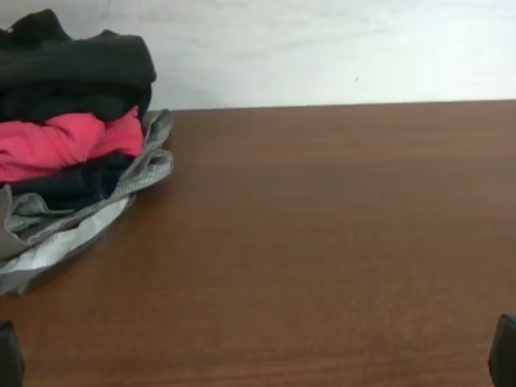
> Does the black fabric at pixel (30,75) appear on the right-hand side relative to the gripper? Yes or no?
No
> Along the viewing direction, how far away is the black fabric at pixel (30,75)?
37.1 cm
